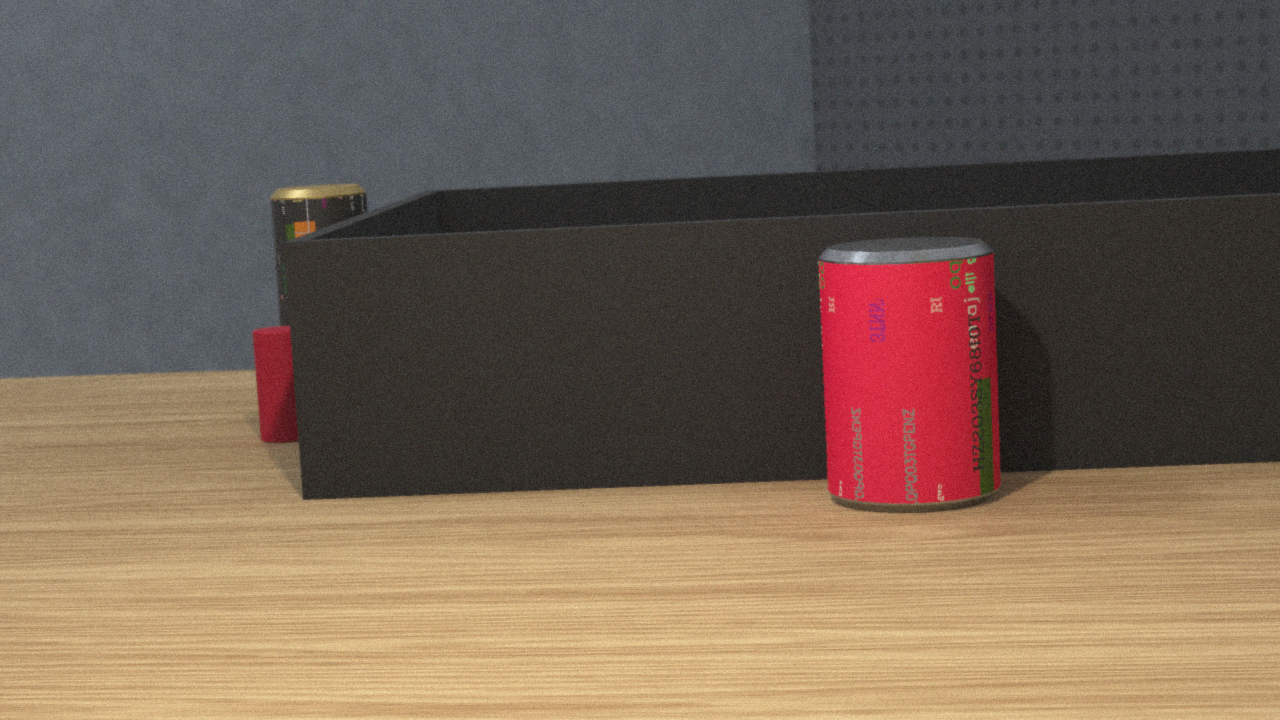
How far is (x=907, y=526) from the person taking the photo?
2.904 feet

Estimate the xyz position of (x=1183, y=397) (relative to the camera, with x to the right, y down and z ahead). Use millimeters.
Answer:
(244, 17, 977)

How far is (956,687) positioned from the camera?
2.158 feet

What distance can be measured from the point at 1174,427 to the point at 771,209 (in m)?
0.437

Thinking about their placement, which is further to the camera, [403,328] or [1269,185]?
[1269,185]

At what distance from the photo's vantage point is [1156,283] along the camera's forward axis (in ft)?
3.184

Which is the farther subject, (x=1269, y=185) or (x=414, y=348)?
(x=1269, y=185)

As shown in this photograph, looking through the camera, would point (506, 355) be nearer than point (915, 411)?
No

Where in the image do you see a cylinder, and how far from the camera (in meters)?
[275, 384], 1.170 meters

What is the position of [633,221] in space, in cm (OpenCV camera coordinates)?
(-0.4, -8.7, 137.4)

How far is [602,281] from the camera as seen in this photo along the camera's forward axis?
3.238 ft

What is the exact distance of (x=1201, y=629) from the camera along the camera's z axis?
708 millimetres

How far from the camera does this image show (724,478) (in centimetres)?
99.6

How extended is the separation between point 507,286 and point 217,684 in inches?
12.85

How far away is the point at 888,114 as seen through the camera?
543.3cm

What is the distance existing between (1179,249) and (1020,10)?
424.2 centimetres

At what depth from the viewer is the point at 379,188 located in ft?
15.523

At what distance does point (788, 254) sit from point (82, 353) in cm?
350.3
